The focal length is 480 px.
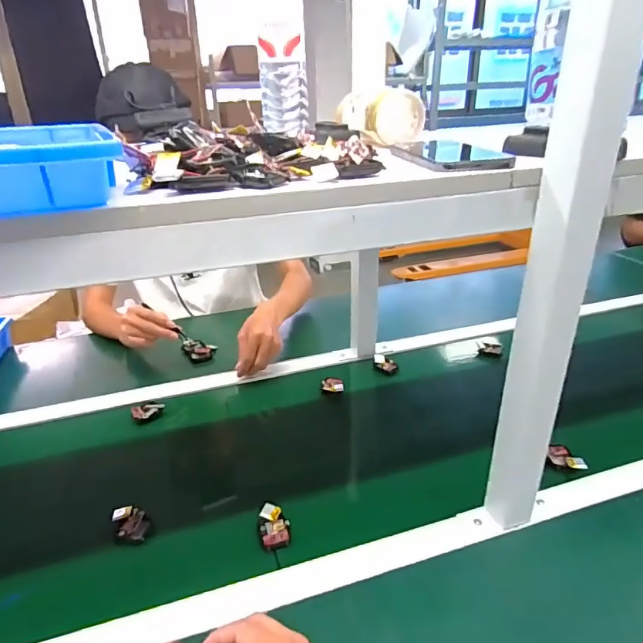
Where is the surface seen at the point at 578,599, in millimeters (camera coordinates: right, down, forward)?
(254, 275, 481)

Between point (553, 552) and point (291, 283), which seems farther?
point (291, 283)

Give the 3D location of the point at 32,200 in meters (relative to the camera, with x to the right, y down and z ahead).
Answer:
(-0.189, -0.079, 0.304)

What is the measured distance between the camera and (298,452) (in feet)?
4.34

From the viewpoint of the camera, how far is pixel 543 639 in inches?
18.33

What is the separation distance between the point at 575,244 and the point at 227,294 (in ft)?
2.82

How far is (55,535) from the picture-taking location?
113.8cm

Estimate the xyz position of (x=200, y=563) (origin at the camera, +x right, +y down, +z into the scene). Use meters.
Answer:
(-0.139, 0.279, 0.545)

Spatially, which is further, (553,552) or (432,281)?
(432,281)

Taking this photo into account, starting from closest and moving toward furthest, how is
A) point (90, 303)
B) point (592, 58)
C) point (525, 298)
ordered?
point (592, 58), point (525, 298), point (90, 303)

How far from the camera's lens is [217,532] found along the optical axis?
57.0 cm

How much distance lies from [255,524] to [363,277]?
46.8cm

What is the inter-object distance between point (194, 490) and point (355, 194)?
1083 millimetres

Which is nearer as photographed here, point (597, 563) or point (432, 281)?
point (597, 563)

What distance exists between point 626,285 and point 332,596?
1.39 meters

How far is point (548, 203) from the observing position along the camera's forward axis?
430 millimetres

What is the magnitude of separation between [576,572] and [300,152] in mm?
501

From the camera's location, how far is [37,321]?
2167 millimetres

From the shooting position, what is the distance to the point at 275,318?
36.48 inches

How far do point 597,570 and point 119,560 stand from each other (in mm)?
510

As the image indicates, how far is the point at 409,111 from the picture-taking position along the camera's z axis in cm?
59.0

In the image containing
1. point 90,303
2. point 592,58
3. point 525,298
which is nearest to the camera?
point 592,58

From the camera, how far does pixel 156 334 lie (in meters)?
0.86
